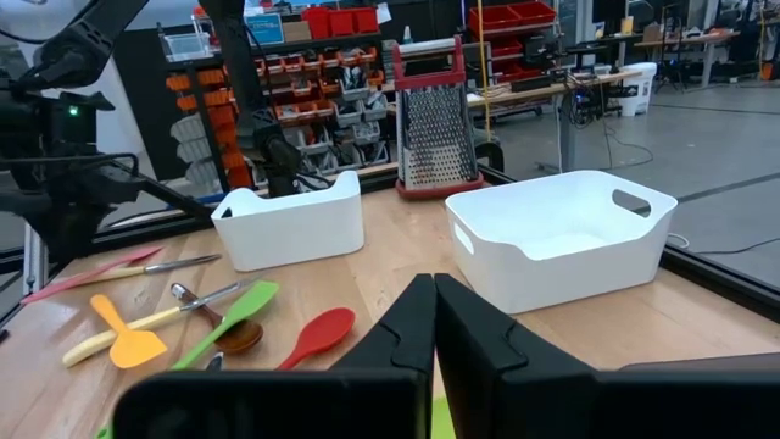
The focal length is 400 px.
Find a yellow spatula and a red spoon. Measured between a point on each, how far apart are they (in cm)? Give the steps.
Yellow spatula: pixel (139, 345), depth ≈ 36.6 cm
Red spoon: pixel (326, 329), depth ≈ 36.9 cm
Offset across the image ≈ 17.5 cm
Depth offset = 36.9 - 36.6 = 0.3 cm
Distance = sqrt(offset across the image^2 + depth offset^2) = sqrt(17.5^2 + 0.3^2) = 17.5 cm
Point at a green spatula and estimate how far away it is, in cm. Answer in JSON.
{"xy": [256, 298], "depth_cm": 42.8}
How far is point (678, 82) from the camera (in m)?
5.001
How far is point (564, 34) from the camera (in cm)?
478.8
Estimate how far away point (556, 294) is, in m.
0.366
